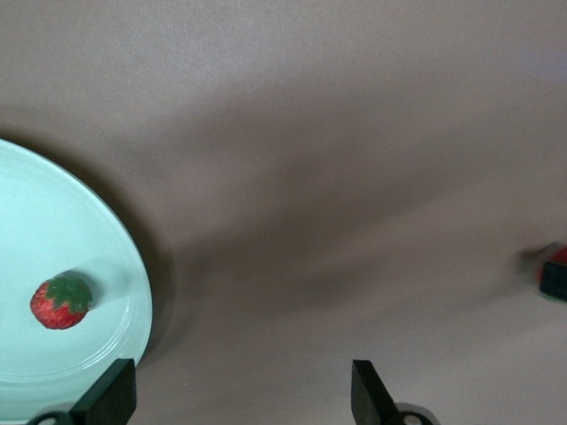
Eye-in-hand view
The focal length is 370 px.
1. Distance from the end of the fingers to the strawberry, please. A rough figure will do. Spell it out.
one hundred twenty-six millimetres
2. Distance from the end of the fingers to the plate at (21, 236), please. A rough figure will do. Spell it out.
one hundred sixty-five millimetres
